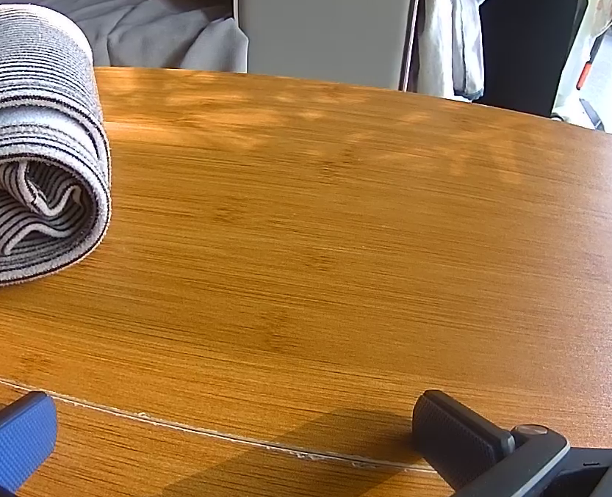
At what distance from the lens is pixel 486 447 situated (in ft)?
0.324

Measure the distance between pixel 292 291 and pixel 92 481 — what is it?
0.099 m

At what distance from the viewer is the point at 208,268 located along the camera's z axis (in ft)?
0.683

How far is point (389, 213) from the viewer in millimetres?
247

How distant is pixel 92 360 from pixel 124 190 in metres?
0.102

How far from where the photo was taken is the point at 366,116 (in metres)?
0.324

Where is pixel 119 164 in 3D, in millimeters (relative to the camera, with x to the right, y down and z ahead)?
(-94, -43, 265)

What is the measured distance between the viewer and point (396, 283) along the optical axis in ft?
0.690

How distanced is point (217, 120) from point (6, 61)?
0.452ft

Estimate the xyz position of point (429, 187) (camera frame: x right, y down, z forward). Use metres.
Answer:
(0.062, -0.030, 0.268)

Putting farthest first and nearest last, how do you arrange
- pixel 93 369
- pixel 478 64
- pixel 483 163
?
pixel 478 64 → pixel 483 163 → pixel 93 369

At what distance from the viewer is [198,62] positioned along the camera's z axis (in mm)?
719

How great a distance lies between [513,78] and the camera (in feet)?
3.846

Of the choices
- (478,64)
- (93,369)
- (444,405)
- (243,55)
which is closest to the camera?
(444,405)

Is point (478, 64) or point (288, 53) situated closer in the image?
point (288, 53)

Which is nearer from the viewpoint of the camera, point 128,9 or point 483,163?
point 483,163

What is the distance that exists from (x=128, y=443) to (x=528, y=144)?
284 millimetres

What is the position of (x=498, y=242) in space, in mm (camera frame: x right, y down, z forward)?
(87, -3, 237)

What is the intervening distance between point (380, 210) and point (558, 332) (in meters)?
0.097

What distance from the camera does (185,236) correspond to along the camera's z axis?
223 millimetres

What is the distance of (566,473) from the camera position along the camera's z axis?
0.257 feet

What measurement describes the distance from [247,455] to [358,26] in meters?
0.648
